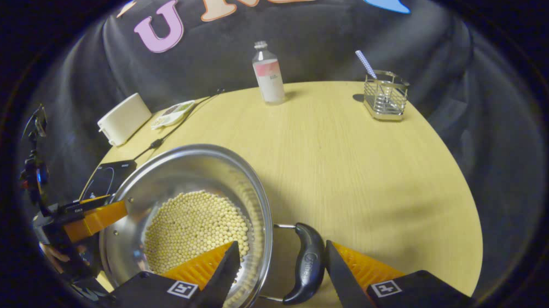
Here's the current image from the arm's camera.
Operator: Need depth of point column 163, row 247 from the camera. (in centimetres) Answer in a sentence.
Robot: Along the camera's viewing axis, point column 163, row 247 is 18.3 centimetres out.
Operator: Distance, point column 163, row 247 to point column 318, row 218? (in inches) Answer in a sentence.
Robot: The segment joining point column 163, row 247 and point column 318, row 218 has a length of 9.1 inches.
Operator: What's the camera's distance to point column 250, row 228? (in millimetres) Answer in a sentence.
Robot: Measured from the camera, point column 250, row 228 is 195 millimetres away.
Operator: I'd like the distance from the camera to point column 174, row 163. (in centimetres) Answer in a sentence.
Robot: Measured from the camera, point column 174, row 163 is 22.9 centimetres away.
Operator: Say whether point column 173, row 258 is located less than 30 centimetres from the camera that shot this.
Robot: yes
